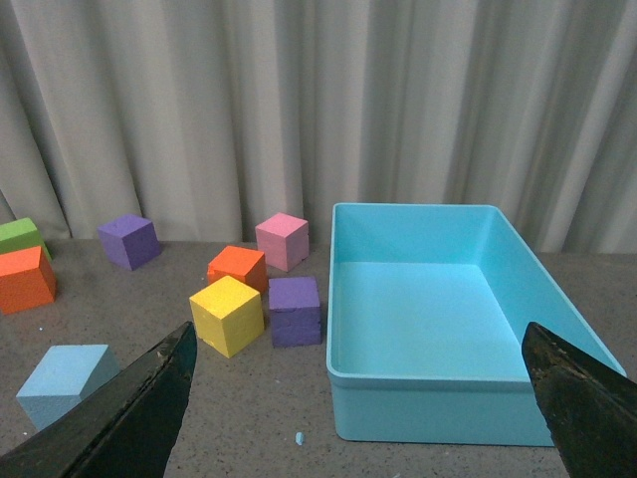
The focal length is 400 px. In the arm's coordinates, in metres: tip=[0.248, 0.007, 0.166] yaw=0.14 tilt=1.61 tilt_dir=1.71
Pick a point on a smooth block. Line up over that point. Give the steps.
Smooth block: pixel (70, 372)
Spot straight below the gripper: below the picture
Error right in the picture: about -0.243 m
Error up in the picture: about 0.184 m
Picture right, in the arm's axes = (cos(yaw), sin(yaw)) = (cos(0.14), sin(0.14)) = (0.990, 0.140)
Picture up, in the arm's axes = (-sin(yaw), cos(yaw)) = (-0.140, 0.990)
Move = error right * picture right + error up * picture up = -0.243 * (0.990, 0.140) + 0.184 * (-0.140, 0.990) = (-0.266, 0.148) m
Goal = tip + move = (0.248, 0.007) + (-0.266, 0.148) = (-0.018, 0.155) m
Length of the move = sqrt((-0.266)^2 + 0.148^2) = 0.304 m
Lined up already (within 0.02 m)? 0.304 >= 0.02, so no
